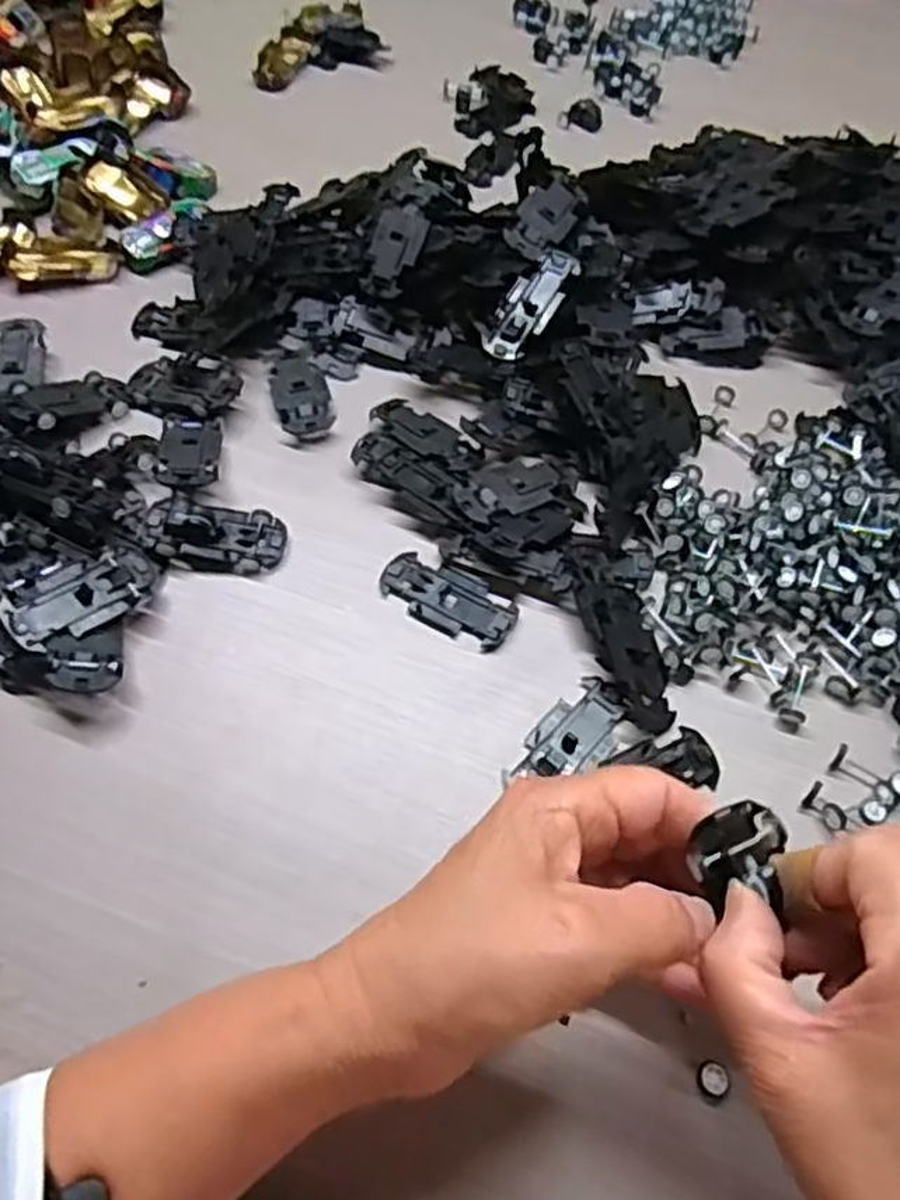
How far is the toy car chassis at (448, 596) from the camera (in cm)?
40.4
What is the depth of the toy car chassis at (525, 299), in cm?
47.3
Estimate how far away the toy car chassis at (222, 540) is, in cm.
41.4
